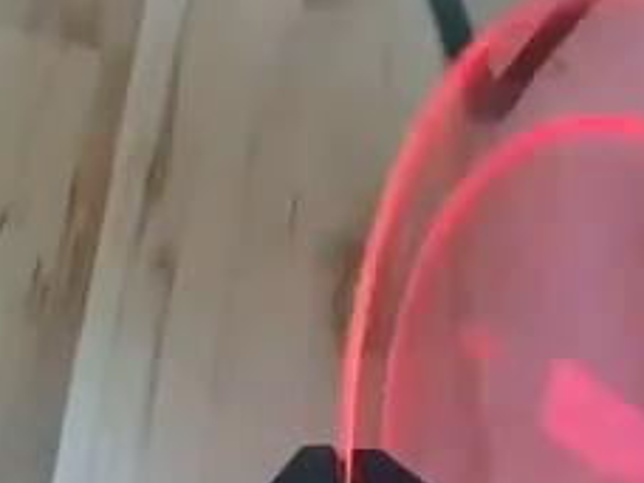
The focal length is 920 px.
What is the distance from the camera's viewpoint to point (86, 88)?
23.2cm

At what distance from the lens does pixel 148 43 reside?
247 mm

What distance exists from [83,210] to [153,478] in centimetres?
6.6

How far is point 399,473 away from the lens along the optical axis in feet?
0.31

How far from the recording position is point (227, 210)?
0.746ft

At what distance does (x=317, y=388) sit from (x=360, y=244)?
0.04 metres

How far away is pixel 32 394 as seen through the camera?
0.18 metres

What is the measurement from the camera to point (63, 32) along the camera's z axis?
23.9 cm

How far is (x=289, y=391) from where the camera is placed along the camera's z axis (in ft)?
0.68

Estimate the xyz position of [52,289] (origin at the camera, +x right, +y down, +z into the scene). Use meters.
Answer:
(-0.060, 0.011, 0.199)

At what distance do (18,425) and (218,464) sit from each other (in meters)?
0.04

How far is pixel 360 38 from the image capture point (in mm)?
277

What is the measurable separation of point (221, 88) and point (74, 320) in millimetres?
81

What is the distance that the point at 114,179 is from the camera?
22.0cm

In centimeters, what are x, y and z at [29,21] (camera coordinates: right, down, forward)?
(-7.5, -5.6, 23.7)

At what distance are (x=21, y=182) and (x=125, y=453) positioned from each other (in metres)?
0.07

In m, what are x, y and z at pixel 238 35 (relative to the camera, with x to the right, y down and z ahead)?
(-0.024, -0.057, 0.260)
